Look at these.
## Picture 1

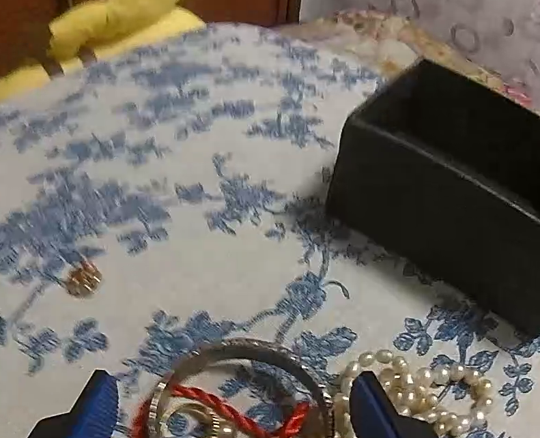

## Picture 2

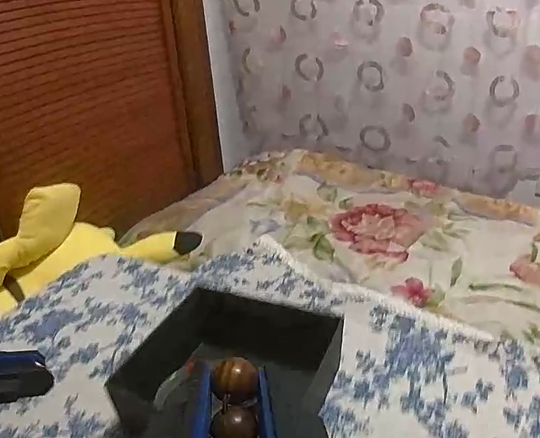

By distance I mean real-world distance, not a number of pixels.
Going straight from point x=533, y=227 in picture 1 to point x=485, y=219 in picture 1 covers 2.1 centimetres.
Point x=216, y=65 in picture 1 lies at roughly 33.7 centimetres from the camera.
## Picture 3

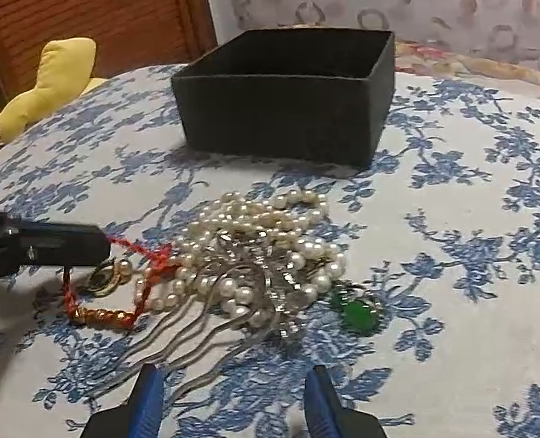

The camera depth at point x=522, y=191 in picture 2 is 180.7 centimetres.
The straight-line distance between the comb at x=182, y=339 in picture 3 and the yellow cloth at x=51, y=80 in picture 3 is 63.1 centimetres.
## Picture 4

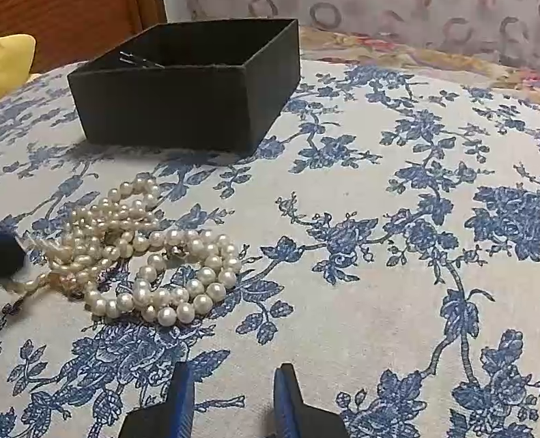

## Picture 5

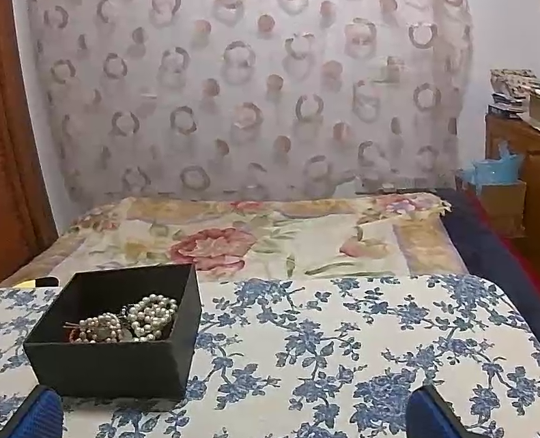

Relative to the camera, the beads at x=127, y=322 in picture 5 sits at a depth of 37.0 centimetres.
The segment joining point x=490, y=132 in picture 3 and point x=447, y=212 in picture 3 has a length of 11.4 centimetres.
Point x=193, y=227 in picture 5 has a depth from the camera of 141.7 centimetres.
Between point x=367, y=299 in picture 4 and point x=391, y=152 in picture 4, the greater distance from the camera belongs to point x=391, y=152 in picture 4.
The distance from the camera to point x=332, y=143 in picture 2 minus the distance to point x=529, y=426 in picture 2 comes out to 195.6 centimetres.
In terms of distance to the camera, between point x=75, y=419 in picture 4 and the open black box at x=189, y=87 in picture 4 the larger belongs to the open black box at x=189, y=87 in picture 4.
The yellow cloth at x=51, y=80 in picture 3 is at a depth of 61.8 centimetres.
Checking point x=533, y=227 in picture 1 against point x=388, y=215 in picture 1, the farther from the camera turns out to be point x=388, y=215 in picture 1.
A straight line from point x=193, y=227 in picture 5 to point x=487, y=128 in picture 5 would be 167.1 centimetres long.
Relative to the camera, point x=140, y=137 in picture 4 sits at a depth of 26.9 centimetres.
